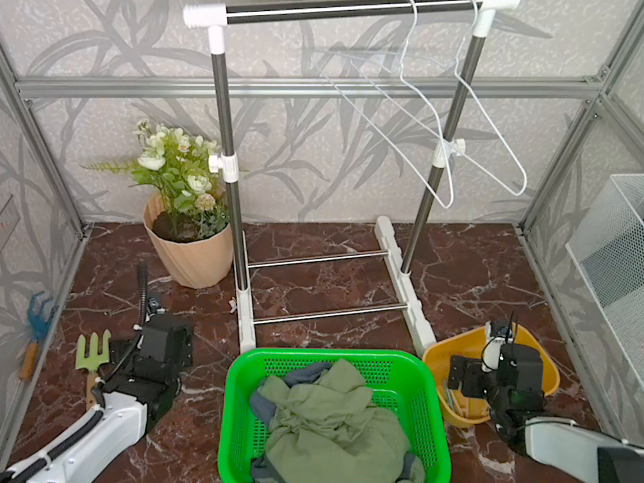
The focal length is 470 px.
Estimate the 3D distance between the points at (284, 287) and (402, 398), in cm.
36.2
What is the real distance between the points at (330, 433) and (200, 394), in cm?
28.7
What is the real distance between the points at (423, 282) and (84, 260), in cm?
82.6
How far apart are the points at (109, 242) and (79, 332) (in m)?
0.27
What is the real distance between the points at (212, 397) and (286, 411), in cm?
17.9
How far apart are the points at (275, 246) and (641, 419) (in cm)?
82.7
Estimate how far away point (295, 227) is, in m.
1.23
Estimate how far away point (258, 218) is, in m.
1.25
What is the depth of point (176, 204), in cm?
98.8
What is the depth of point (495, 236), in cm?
121.1
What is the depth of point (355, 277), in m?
1.13
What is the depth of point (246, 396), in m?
0.90
